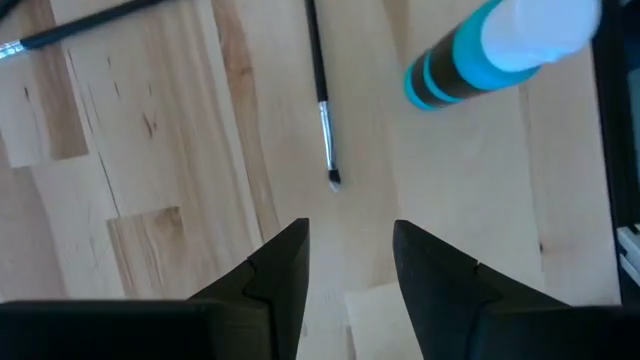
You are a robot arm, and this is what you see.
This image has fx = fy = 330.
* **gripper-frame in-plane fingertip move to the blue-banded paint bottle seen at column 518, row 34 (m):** right 0.055 and up 0.065
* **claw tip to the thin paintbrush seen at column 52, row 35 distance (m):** 0.205
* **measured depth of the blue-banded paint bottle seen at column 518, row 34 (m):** 0.106
